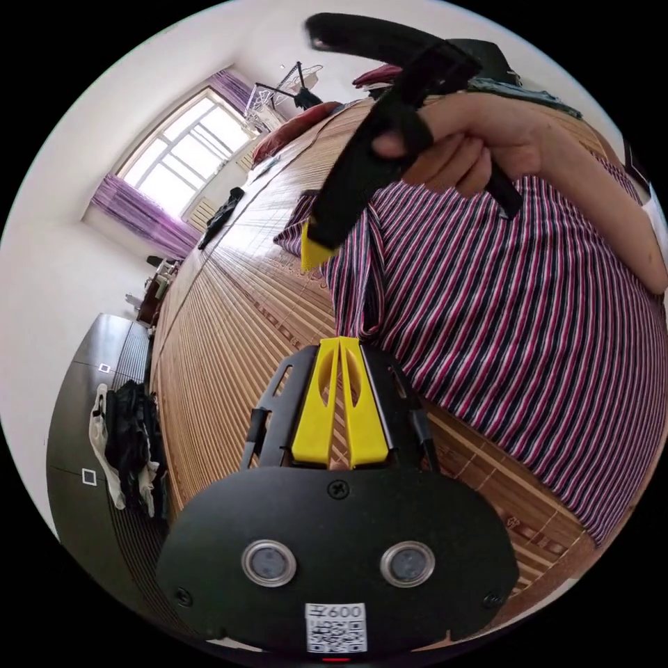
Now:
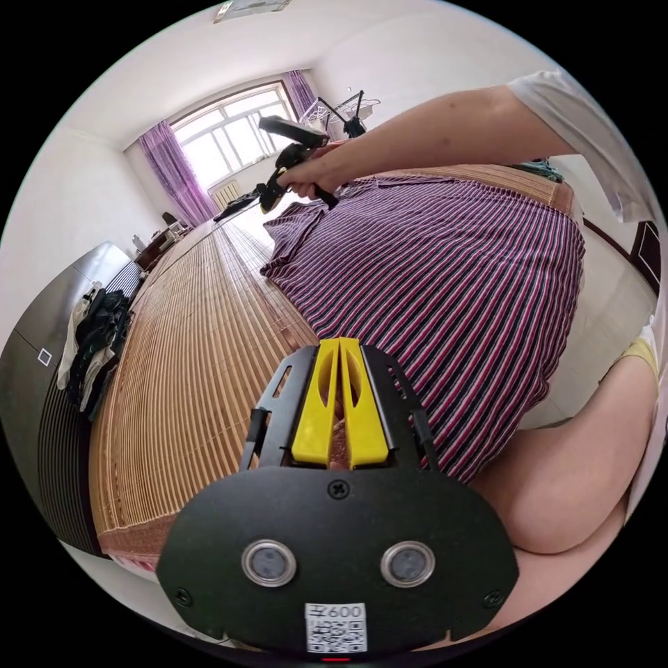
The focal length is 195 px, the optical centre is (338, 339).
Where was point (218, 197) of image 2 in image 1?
[195, 220]
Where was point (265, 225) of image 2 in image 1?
[279, 242]
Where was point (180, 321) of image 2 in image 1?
[227, 447]
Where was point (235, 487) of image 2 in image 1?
on the gripper
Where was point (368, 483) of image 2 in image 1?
on the gripper
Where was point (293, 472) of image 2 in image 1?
on the gripper
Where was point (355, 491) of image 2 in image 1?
on the gripper
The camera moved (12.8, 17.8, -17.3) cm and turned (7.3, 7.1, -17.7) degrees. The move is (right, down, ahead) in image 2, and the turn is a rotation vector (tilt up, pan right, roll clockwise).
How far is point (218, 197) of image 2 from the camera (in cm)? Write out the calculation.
In image 1: (195, 220)
Lens distortion: too large to triangulate
Estimated depth ≈ 333.6 cm
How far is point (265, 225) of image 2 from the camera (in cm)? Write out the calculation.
In image 1: (279, 242)
Lens distortion: too large to triangulate
Estimated depth ≈ 53.0 cm
